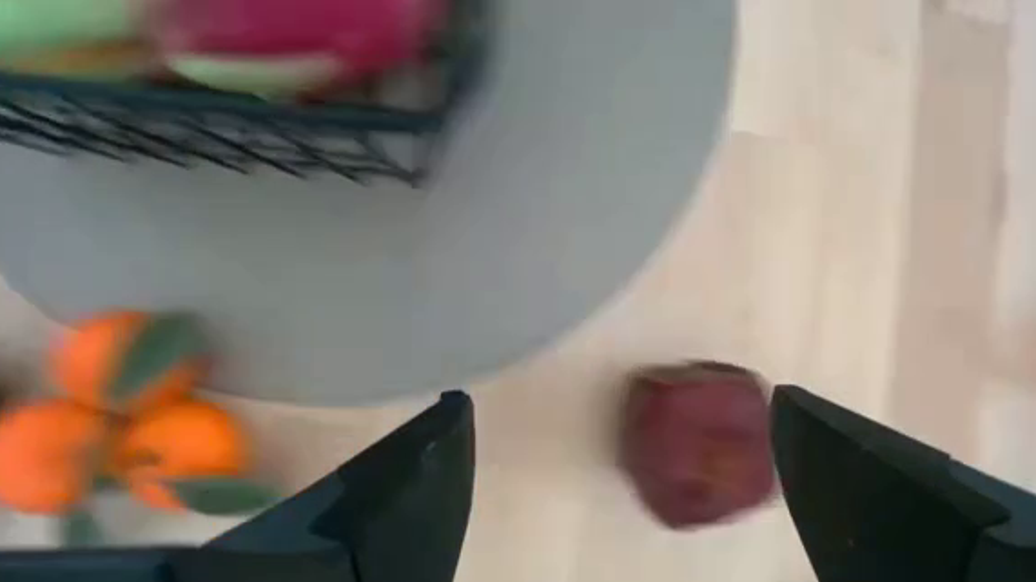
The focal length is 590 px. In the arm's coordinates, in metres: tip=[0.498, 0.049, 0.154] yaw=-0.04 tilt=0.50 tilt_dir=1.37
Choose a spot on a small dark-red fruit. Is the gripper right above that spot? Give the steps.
Small dark-red fruit: at (699, 441)
Spot straight below the gripper: (548, 411)
Gap right in the image: about 0.046 m
Gap up in the image: about -0.008 m
Image right, in the arm's axes = (cos(yaw), sin(yaw)) = (cos(-0.04), sin(-0.04)) = (0.999, -0.040)
Image up, in the arm's axes = (-sin(yaw), cos(yaw)) = (0.040, 0.999)
Move = gap right * image right + gap up * image up = 0.046 * (0.999, -0.040) + (-0.008) * (0.040, 0.999) = (0.046, -0.010) m
Target = tip + move = (0.498, 0.049) + (0.046, -0.010) = (0.544, 0.039) m
Length of the move = sqrt(0.046^2 + (-0.010)^2) = 0.047 m
Lined up (within 0.02 m)? 0.047 >= 0.02, so no
